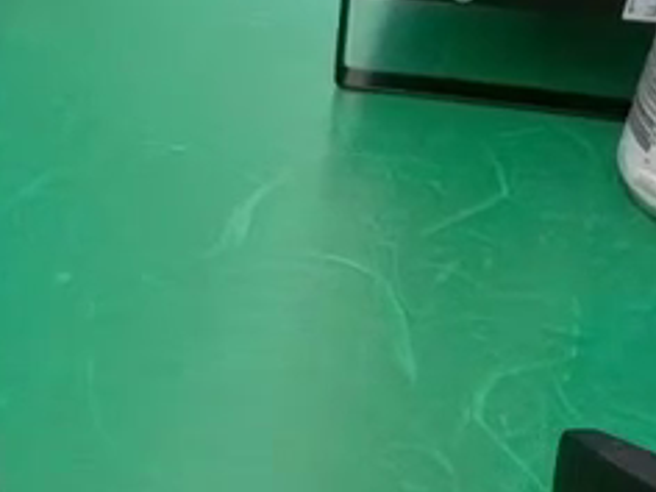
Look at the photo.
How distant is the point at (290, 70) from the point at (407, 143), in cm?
5.6 centimetres.
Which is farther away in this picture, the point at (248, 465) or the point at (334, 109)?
The point at (334, 109).
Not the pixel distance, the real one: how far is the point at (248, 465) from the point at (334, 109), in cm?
14.5 centimetres.
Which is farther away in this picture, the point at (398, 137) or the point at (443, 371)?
The point at (398, 137).
